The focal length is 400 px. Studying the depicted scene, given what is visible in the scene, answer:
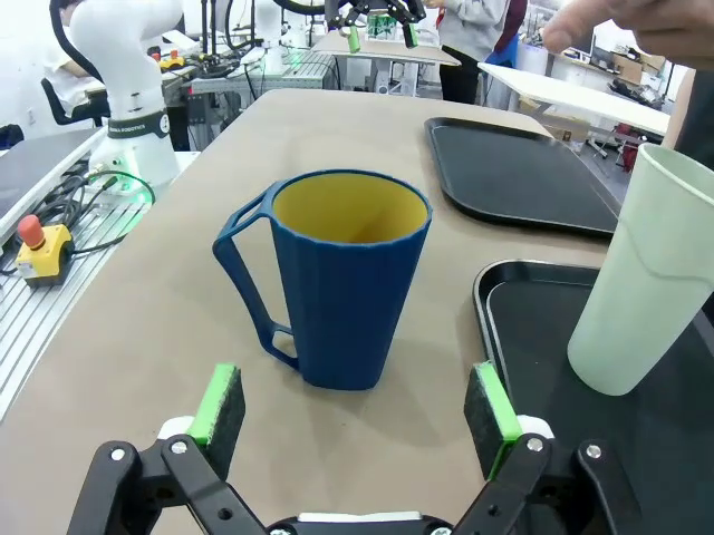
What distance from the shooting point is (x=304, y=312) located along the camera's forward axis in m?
0.197

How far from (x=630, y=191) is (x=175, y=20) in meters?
0.802

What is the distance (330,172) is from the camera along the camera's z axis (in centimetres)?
21.8

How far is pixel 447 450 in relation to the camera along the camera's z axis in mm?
219

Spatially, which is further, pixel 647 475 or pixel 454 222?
pixel 454 222

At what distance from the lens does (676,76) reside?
274.7 centimetres

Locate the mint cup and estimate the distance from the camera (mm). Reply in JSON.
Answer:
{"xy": [653, 268], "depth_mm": 178}

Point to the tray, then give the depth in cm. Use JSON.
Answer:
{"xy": [523, 323], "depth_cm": 30.2}

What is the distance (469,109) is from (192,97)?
144.7 cm

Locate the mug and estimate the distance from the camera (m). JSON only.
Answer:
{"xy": [346, 279], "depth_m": 0.175}

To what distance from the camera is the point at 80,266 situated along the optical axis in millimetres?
538

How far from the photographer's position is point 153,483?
84 mm

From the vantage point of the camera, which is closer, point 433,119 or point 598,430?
point 598,430

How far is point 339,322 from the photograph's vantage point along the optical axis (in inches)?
7.72

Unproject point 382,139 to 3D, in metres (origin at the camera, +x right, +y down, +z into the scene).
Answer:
(0.037, -0.212, 0.591)

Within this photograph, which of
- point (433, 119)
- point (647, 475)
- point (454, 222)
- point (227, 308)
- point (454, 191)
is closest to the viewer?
point (647, 475)

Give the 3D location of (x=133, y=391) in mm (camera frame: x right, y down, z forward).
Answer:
(-148, 75, 230)

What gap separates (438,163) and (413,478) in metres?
0.407

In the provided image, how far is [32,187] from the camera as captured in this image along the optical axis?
2.006 ft

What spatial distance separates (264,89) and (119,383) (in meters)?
1.671
